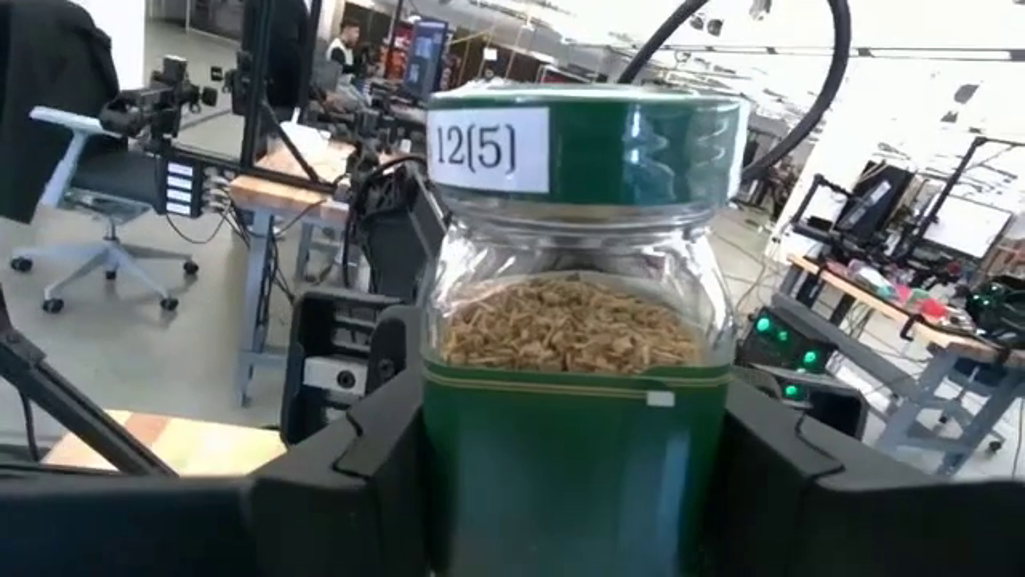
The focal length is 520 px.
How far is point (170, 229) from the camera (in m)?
2.901
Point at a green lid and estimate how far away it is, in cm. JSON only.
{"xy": [617, 145], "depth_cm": 5.6}
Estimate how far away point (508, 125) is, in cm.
5.9
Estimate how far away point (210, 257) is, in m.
2.880
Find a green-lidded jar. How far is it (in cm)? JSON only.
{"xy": [585, 173], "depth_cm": 5.7}
